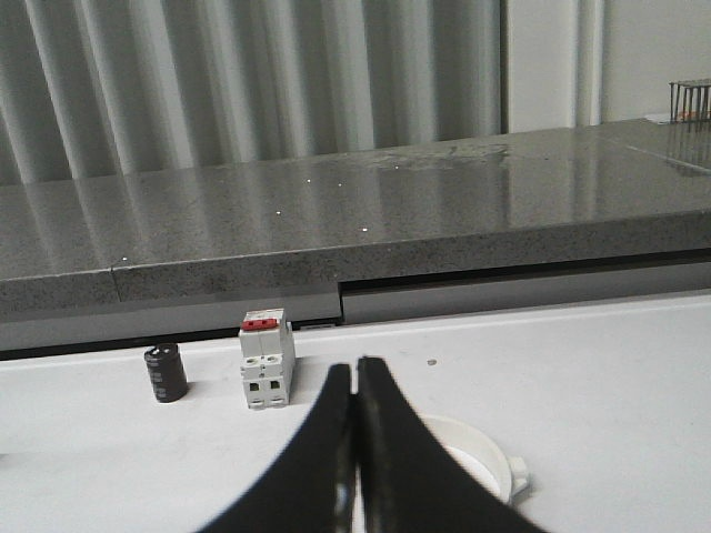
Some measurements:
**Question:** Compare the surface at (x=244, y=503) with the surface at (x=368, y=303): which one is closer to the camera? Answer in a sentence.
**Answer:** It's the surface at (x=244, y=503).

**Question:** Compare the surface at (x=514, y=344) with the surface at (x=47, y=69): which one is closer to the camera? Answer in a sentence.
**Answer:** It's the surface at (x=514, y=344).

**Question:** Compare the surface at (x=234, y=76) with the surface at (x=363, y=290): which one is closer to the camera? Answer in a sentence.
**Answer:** It's the surface at (x=363, y=290).

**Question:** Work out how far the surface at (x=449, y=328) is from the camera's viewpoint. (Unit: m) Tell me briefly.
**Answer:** Around 0.574 m.

